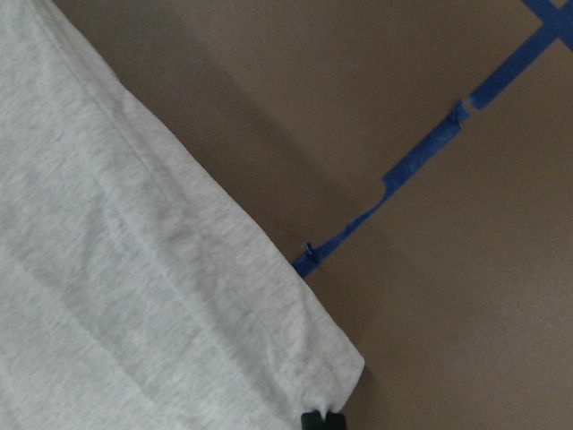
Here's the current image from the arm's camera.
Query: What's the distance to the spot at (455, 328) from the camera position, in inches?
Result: Close to 8.5in.
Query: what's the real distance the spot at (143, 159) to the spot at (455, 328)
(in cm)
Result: ~18.0cm
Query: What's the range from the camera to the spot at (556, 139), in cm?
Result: Around 21.1cm.
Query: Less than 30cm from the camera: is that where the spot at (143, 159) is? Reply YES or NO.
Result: YES.
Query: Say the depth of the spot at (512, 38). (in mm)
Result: Close to 212mm.
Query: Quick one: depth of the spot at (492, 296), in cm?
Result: About 21.4cm from the camera.
